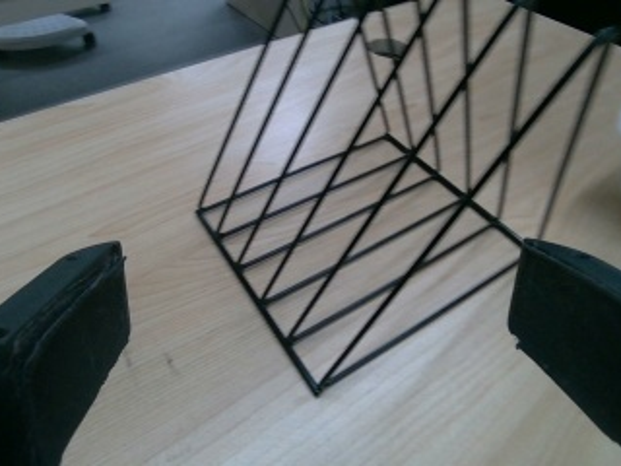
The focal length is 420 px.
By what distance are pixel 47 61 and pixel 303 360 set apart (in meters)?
1.773

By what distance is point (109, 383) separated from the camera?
0.740ft

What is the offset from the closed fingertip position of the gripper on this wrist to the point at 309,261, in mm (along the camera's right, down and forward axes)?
(-1, 12, 180)

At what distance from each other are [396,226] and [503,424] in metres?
0.144

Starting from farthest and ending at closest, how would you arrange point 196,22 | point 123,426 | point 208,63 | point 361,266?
point 196,22
point 208,63
point 361,266
point 123,426

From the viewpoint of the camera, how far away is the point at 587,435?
23.5cm

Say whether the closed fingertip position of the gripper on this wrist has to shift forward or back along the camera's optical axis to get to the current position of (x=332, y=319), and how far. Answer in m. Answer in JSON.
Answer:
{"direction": "forward", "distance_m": 0.151}

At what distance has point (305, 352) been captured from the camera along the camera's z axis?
25.0 centimetres

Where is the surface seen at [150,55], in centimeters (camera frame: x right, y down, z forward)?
(-62.8, -69.6, 159.5)

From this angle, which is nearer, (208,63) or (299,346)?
(299,346)

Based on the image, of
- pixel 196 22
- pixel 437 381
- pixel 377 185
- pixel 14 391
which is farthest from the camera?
pixel 196 22

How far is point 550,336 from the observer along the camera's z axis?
3.35 inches

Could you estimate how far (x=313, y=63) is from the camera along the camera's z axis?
472 mm

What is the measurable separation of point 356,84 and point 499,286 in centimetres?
26.0

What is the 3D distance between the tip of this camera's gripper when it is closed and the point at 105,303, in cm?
5.4

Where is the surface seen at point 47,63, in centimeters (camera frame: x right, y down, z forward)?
(-100.0, -64.7, 151.0)

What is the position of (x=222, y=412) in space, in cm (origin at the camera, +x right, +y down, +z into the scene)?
(-4.8, 9.7, 22.3)

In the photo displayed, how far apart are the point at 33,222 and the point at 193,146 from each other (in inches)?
5.52

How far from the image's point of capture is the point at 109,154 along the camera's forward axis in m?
0.349

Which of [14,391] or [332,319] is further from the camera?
[332,319]

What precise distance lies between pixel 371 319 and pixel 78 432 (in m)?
0.167

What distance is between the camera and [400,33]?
0.532 meters

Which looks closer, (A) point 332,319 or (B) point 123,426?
(B) point 123,426

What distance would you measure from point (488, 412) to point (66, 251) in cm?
28.6

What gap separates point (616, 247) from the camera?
327 millimetres

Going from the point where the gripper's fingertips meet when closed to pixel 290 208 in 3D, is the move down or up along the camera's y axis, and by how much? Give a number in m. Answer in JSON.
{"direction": "up", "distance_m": 0.026}

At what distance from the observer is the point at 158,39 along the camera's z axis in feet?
5.488
